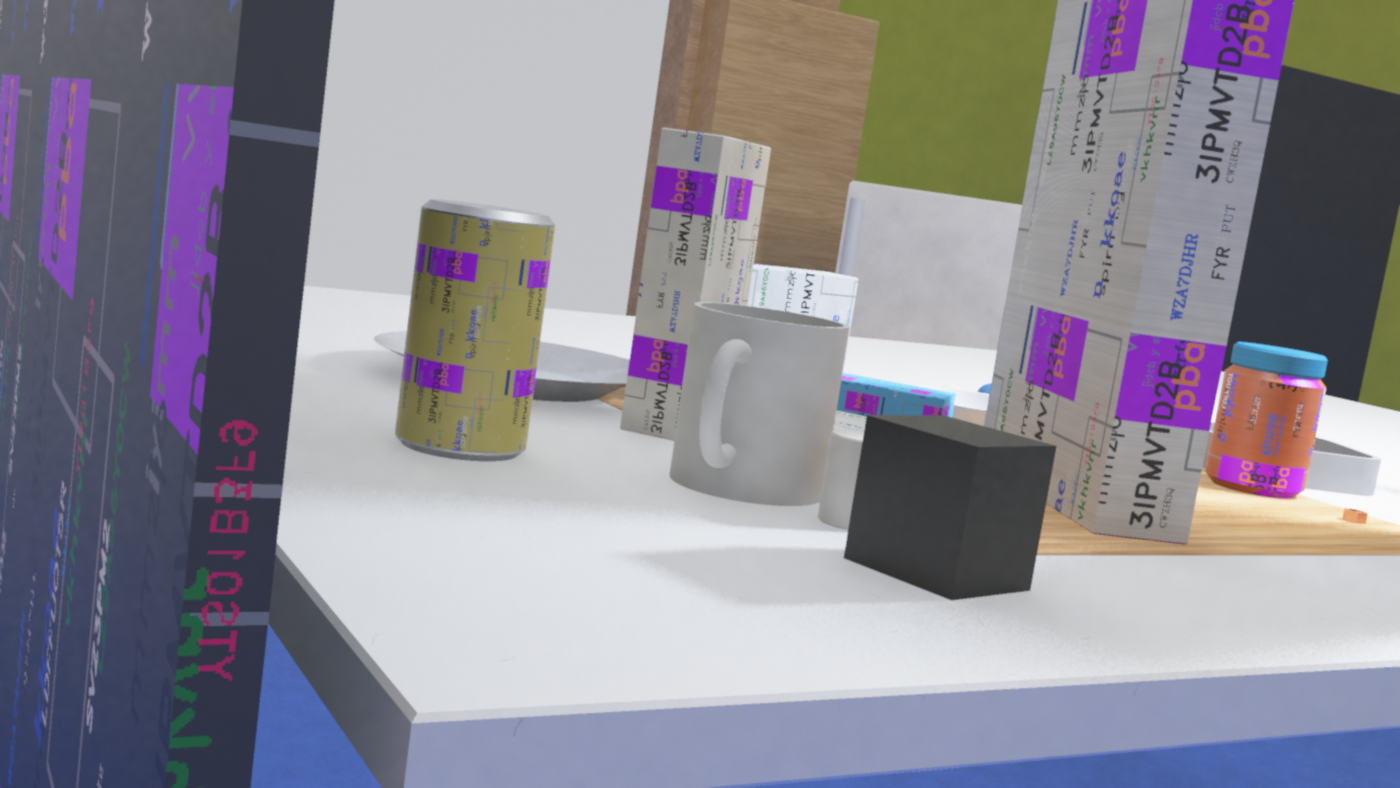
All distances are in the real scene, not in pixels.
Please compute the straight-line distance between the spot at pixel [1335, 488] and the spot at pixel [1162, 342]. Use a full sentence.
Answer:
The distance separating the spot at pixel [1335, 488] and the spot at pixel [1162, 342] is roughly 36.8 cm.
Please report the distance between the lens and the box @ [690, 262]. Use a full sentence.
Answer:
The box @ [690, 262] is at a depth of 83.2 cm.
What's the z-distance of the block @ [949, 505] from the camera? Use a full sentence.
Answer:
Seen from the camera, the block @ [949, 505] lies at a depth of 58.1 cm.
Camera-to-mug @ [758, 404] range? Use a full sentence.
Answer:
From the viewpoint of this photo, the mug @ [758, 404] is 69.9 cm away.
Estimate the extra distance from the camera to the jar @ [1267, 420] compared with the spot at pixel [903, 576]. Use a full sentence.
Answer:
Subtracting the depth of the spot at pixel [903, 576] from that of the jar @ [1267, 420] gives 35.1 cm.
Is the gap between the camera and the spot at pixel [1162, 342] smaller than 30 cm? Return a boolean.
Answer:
false
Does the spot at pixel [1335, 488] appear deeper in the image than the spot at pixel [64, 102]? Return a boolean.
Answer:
true
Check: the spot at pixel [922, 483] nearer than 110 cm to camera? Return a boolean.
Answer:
true
